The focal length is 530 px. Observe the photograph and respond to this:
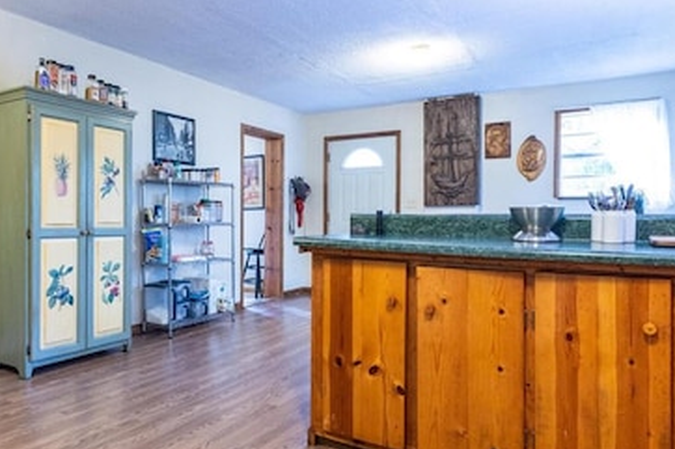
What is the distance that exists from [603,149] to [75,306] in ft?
17.7

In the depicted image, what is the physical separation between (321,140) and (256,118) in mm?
1254

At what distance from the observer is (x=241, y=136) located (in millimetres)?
6032

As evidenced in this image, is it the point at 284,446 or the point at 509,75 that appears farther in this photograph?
the point at 509,75

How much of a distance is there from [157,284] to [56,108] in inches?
73.6

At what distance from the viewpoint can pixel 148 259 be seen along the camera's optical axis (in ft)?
14.8

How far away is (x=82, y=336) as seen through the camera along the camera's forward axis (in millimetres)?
3547

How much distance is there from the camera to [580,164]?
20.2 feet

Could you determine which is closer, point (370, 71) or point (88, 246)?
point (88, 246)

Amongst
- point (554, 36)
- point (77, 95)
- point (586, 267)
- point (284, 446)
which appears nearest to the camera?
point (586, 267)

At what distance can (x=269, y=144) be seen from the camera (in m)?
6.90

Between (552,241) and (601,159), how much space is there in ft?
13.5

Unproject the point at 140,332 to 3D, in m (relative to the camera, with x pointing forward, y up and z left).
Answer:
(4.53, -0.98, 1.79)

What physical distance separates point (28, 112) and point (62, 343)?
157 centimetres

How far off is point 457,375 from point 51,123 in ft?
9.60

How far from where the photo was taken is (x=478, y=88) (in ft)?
20.5

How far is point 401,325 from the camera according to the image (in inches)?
90.0

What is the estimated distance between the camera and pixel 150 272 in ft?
15.3

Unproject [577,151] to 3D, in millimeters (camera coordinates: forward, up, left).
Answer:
(6157, 774, -2485)

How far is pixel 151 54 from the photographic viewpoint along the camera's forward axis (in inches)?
176

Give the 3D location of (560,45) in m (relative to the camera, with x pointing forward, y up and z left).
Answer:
(4.77, 1.48, -1.79)

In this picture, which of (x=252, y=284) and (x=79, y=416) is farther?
(x=252, y=284)

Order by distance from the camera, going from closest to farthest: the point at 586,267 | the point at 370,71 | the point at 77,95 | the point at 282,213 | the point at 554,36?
the point at 586,267 < the point at 77,95 < the point at 554,36 < the point at 370,71 < the point at 282,213
